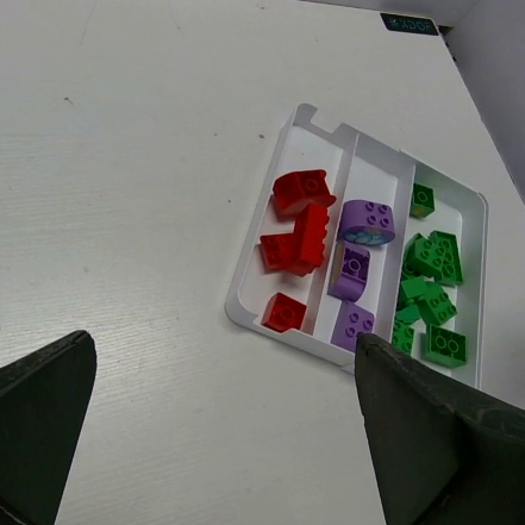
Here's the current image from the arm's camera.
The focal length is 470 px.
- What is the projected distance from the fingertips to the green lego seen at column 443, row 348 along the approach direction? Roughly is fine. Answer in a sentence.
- The approach depth from the fingertips to the green lego seen at column 443, row 348 is about 18 cm.
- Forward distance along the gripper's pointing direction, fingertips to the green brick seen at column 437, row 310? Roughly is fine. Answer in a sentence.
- Depth-wise, along the approach, the green brick seen at column 437, row 310 lies in front of the fingers by 22 cm.
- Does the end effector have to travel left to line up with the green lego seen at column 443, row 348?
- No
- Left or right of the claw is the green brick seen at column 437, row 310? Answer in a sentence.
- To reach the green brick seen at column 437, row 310, the hand has to go right.
